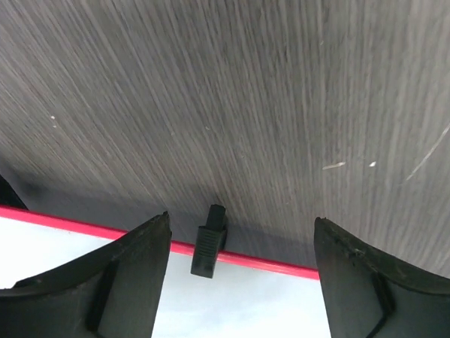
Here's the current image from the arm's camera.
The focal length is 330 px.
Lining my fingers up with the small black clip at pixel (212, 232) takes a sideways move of 1.6 cm left.
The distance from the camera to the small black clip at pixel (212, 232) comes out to 17.8 cm.
